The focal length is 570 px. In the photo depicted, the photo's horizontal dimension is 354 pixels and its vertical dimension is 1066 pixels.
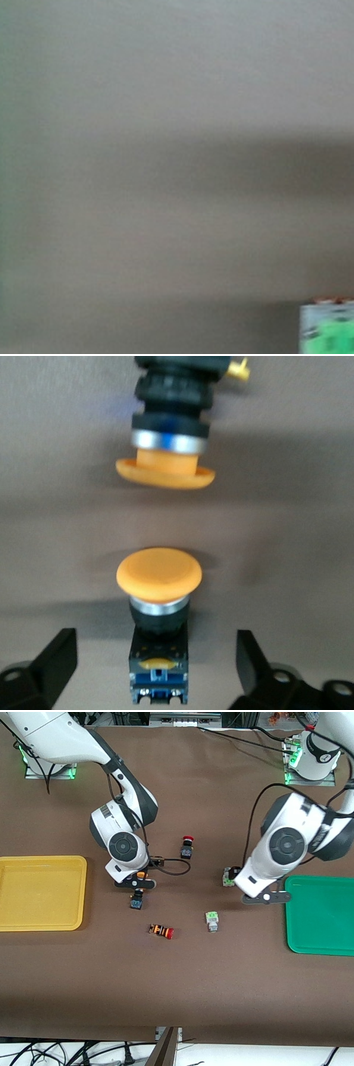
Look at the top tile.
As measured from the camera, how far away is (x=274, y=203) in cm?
27.5

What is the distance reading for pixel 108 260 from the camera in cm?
29.7

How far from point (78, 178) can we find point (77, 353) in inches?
3.82

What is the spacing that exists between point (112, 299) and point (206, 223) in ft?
0.21

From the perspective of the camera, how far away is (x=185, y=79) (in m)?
0.27

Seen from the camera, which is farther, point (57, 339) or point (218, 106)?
point (57, 339)

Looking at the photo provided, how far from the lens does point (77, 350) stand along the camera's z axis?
0.31m

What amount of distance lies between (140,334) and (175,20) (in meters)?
0.16

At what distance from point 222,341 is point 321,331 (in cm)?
5.8

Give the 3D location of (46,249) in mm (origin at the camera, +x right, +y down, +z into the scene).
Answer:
(-65, 37, 301)

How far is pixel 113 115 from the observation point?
0.28 m

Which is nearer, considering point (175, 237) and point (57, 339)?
point (175, 237)

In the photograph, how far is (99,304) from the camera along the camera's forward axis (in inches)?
11.95

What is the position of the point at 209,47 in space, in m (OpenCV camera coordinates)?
(0.016, -0.059, 0.266)

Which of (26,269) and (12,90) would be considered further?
(26,269)

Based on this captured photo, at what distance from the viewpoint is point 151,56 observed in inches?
10.67

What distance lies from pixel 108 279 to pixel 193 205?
61 millimetres

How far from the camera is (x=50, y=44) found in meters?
0.28

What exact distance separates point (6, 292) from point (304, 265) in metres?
0.16

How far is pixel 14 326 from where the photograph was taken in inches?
12.40

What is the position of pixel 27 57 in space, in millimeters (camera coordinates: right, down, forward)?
(-68, -54, 281)
